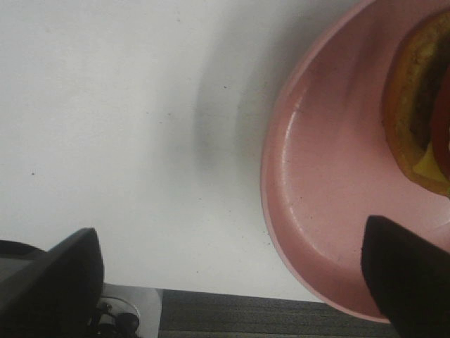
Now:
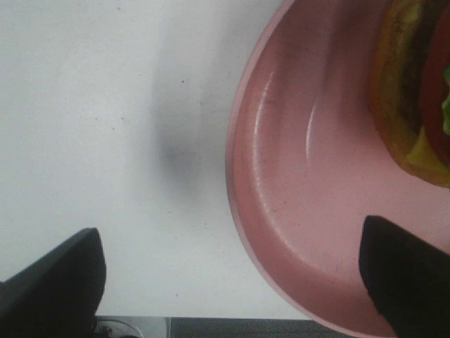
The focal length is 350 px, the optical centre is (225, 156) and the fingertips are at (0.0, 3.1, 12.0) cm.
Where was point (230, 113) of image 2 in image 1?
[266, 118]
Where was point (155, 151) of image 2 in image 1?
[194, 144]
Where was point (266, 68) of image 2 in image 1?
[301, 84]
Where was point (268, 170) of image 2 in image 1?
[291, 169]
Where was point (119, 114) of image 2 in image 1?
[167, 110]
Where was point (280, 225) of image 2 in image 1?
[297, 217]
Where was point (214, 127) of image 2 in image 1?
[247, 128]
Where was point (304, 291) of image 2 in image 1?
[313, 274]
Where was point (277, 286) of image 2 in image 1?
[293, 268]
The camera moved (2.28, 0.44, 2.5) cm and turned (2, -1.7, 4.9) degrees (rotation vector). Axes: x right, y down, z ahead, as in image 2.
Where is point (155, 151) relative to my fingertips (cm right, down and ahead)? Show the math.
In image 1: (194, 144)
Lens distortion: small
Corrected for the turn = (194, 144) rotated by (-2, 1.7, -4.9) degrees = (204, 158)
Parallax in x = 204 − 155 = 49 px
Pixels from centre = 204 − 225 = -21 px
Depth = (focal length × move right − pixels from centre × move ahead) / parallax = (350 × 2.28 − (-21) × 2.5) / 49 = (798 − (-52.5)) / 49 = 850.5 / 49 = 17.4 cm
Right of the camera = (x − centre x) × depth / focal length = (155 − 225) × 17.4 / 350 = -3.5 cm
Down from the camera = (y − centre y) × depth / focal length = (151 − 156) × 17.4 / 350 = -0.2 cm
From the fingertips = (right, down, depth) − fingertips = (-3.5, -0.2, 17.4) − (0.0, 3.1, 12.0) = (-3.5, -3.3, 5.4) cm
Is that point where the fingertips would close? no
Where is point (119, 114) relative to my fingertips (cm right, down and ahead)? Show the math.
In image 1: (167, 110)
Lens distortion: small
Corrected for the turn = (167, 110) rotated by (-2, 1.7, -4.9) degrees = (175, 127)
Parallax in x = 175 − 119 = 56 px
Pixels from centre = 175 − 225 = -50 px
Depth = (focal length × move right − pixels from centre × move ahead) / parallax = (350 × 2.28 − (-50) × 2.5) / 56 = (798 − (-125)) / 56 = 923 / 56 = 16.5 cm
Right of the camera = (x − centre x) × depth / focal length = (119 − 225) × 16.5 / 350 = -5.0 cm
Down from the camera = (y − centre y) × depth / focal length = (114 − 156) × 16.5 / 350 = -2.0 cm
From the fingertips = (right, down, depth) − fingertips = (-5.0, -2.0, 16.5) − (0.0, 3.1, 12.0) = (-5.0, -5.1, 4.5) cm
Is that point where the fingertips would close? no
